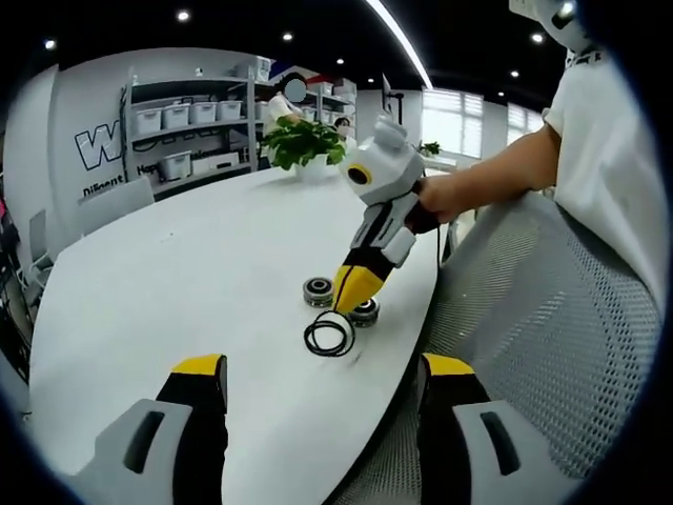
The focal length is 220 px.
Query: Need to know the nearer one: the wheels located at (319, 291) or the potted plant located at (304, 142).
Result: the wheels
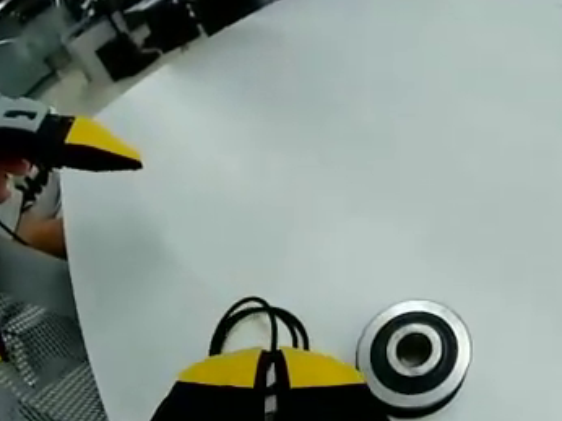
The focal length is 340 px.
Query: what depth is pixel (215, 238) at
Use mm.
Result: 203 mm
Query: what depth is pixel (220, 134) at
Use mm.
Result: 282 mm
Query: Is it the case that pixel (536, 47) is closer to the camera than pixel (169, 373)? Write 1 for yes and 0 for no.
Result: 0
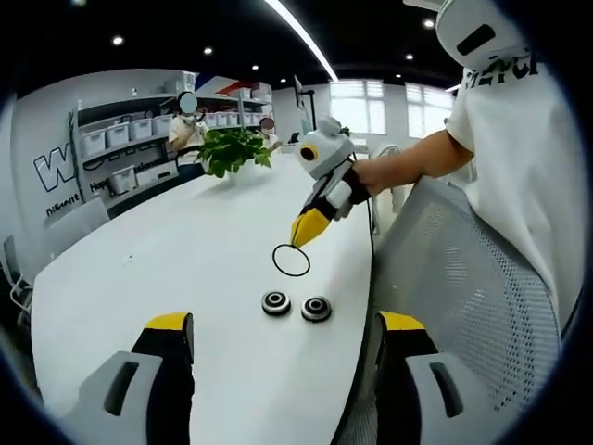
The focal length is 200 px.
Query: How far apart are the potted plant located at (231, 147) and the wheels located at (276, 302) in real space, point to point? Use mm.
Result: 769 mm
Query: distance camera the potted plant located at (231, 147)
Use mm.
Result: 820 mm
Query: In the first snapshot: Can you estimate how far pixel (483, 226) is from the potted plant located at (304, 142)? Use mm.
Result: 763 mm
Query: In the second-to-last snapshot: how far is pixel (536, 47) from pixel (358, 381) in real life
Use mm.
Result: 313 mm
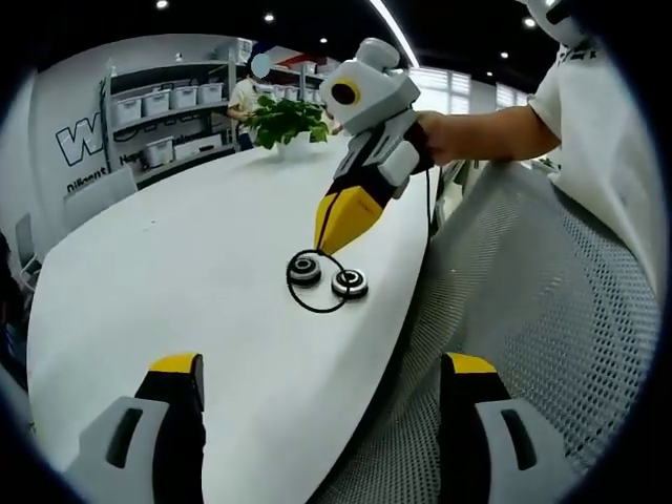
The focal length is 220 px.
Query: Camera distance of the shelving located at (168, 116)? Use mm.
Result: 1396 mm
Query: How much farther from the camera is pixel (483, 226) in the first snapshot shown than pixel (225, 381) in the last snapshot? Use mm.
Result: 134 mm
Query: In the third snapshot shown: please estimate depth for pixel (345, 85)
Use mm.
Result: 4532 mm
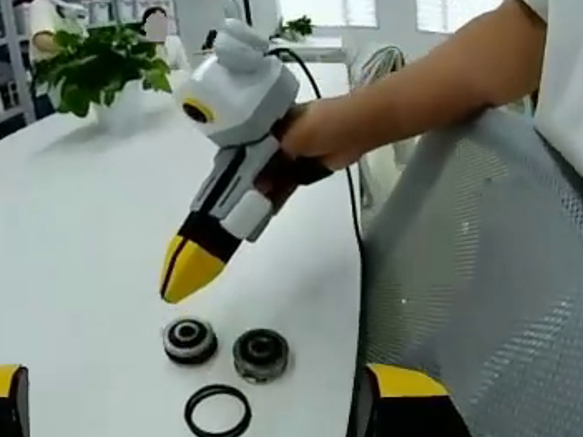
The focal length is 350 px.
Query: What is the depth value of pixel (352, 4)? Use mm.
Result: 4877 mm
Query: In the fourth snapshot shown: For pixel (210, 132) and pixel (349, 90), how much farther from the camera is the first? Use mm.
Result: 2102 mm
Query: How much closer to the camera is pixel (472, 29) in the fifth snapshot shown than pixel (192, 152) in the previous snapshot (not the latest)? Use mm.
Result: 1702 mm
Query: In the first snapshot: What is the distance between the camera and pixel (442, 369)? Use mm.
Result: 81 mm
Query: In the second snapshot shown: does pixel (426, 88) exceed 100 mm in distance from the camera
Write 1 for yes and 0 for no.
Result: 1
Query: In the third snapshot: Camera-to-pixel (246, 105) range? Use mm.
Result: 3632 mm
